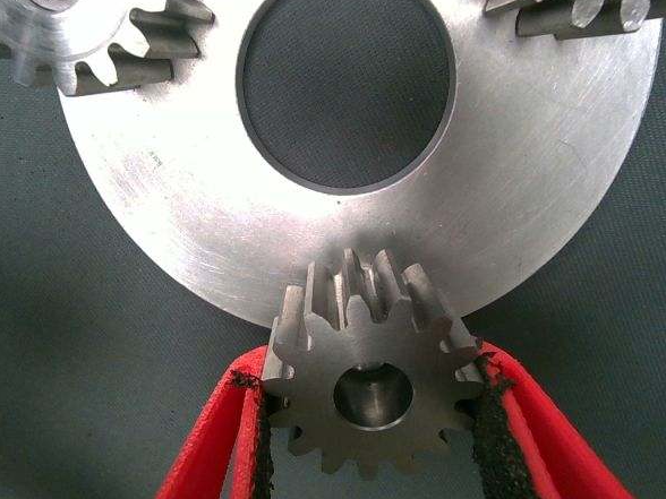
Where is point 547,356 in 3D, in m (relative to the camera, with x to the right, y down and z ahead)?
(0.067, 0.034, 0.136)

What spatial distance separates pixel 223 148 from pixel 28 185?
0.060 meters

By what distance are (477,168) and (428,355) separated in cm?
5.4

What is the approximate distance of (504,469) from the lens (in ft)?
0.233

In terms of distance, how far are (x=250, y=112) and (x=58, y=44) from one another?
43mm

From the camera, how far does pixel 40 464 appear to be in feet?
0.541

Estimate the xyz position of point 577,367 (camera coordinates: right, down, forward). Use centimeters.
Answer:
(7.7, 3.7, 13.7)

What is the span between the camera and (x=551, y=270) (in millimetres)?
122

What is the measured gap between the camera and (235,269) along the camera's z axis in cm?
12.1

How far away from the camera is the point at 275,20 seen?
0.324ft

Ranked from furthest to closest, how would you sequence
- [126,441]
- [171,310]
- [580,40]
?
1. [126,441]
2. [171,310]
3. [580,40]

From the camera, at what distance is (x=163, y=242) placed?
0.119 m

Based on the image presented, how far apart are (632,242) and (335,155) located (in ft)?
0.276

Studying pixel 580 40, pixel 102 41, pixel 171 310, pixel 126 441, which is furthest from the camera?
pixel 126 441

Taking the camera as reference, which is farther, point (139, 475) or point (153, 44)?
point (139, 475)

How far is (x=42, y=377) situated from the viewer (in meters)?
0.148

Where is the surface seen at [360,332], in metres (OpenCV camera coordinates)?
(0.005, 0.014, 0.075)

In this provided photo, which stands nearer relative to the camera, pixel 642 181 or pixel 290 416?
pixel 290 416

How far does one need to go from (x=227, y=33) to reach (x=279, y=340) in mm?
69

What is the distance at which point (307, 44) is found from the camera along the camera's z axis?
3.98 inches

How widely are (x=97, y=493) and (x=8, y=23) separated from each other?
170 mm

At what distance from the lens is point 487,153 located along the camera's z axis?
107mm

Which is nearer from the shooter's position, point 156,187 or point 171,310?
point 156,187
